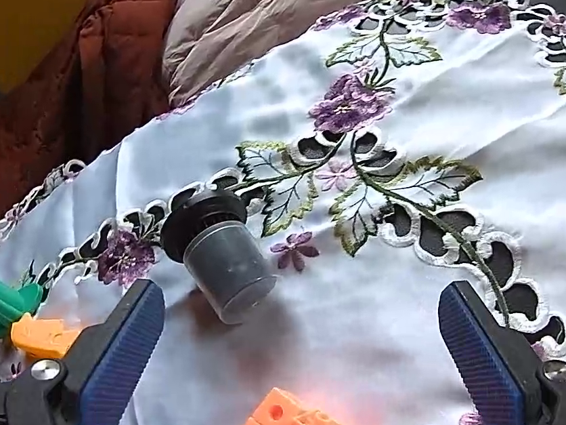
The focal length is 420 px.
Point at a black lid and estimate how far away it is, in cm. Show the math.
Location: (207, 209)
Endpoints: (161, 244), (237, 197)
Apparent size = √((237 − 161)² + (244 − 197)²) = 89 px
Real size ≈ 5.4 cm
Depth = focal length × real size / apparent size = 420 × 5.4 / 89 = 25.5 cm
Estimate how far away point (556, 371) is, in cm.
6.8
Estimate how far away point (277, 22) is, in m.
0.468
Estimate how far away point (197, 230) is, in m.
0.231
